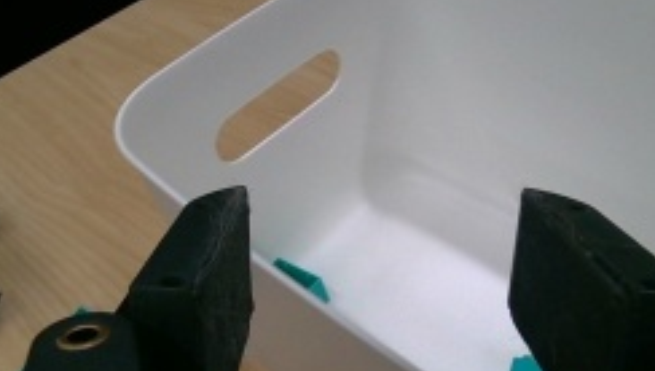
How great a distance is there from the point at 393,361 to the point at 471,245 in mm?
208

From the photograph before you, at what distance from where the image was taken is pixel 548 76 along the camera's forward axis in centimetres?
27.4

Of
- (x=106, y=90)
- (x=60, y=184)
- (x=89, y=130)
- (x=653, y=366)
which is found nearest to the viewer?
(x=653, y=366)

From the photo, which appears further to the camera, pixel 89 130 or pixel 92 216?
pixel 89 130

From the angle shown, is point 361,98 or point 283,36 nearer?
point 283,36

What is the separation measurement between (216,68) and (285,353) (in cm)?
12.0

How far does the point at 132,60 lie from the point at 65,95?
0.216ft

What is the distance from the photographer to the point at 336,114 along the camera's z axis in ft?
1.048

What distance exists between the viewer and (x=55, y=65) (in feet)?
1.793

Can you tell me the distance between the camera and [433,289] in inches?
12.39

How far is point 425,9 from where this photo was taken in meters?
0.299

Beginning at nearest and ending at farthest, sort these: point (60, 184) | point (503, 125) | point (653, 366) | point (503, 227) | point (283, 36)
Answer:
point (653, 366) → point (283, 36) → point (503, 125) → point (503, 227) → point (60, 184)

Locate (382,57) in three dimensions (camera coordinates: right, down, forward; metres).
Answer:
(0.030, -0.069, 0.319)

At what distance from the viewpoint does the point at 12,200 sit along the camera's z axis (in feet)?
1.380

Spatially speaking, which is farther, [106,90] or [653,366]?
[106,90]

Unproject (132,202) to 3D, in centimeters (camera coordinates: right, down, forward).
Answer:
(-13.3, 1.2, 40.0)

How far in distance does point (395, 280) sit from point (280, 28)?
0.148 m

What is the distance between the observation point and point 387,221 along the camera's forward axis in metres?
0.351

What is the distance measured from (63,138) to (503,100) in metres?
0.341

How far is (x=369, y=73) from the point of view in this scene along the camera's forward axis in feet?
1.058

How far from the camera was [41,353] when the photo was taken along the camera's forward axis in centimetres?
6.4

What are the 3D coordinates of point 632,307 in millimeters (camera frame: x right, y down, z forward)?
(37, 15, 69)

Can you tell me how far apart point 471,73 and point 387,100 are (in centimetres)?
5.1
